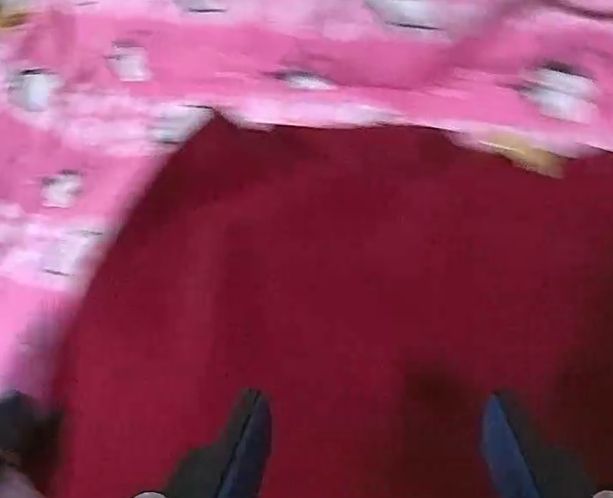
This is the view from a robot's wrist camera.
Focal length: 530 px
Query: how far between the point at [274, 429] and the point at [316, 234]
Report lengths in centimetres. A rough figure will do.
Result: 10 centimetres
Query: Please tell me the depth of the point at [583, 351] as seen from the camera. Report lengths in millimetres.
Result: 183 millimetres
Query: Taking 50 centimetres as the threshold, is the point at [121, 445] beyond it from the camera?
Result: nope
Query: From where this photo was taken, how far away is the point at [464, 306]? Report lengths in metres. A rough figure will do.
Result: 0.22 metres
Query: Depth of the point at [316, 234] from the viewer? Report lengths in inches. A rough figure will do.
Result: 11 inches
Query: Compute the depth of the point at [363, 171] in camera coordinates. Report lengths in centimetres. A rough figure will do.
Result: 29 centimetres
